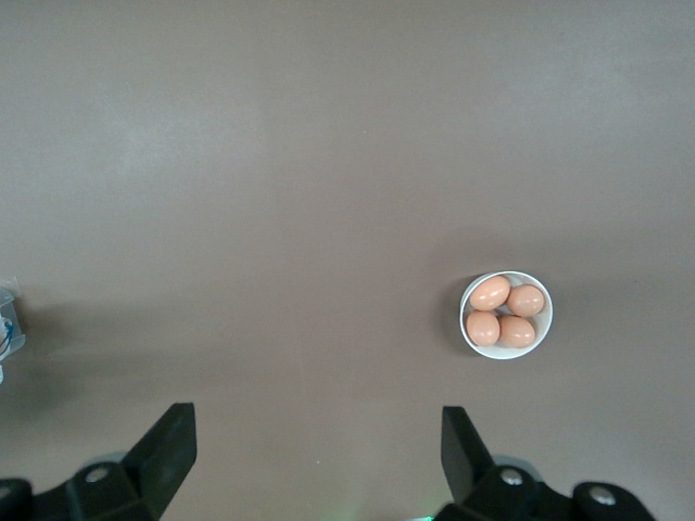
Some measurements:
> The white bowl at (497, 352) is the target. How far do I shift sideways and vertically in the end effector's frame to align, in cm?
Right: 20.5 cm, then down: 10.0 cm.
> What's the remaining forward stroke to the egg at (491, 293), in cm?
36.3 cm.
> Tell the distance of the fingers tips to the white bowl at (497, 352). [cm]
43.2 cm.
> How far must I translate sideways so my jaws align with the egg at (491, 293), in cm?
Right: 19.2 cm.
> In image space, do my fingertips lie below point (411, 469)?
No.
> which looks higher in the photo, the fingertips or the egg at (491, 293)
The egg at (491, 293).
